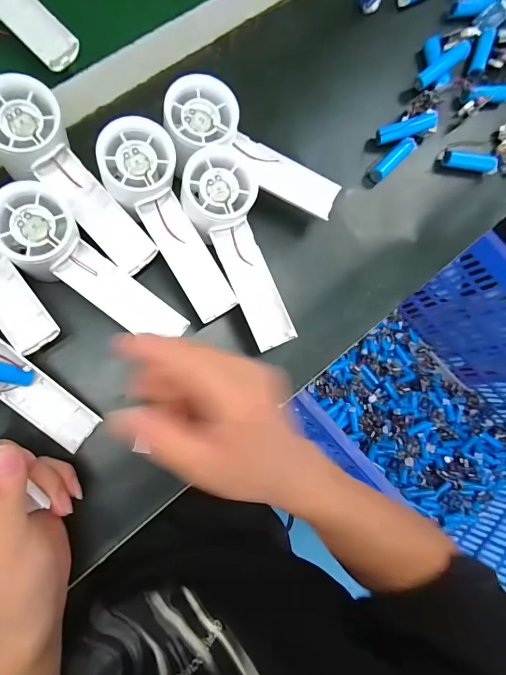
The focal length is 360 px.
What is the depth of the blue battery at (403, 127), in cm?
34.0
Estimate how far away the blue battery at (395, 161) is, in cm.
34.8
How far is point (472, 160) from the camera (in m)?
0.35
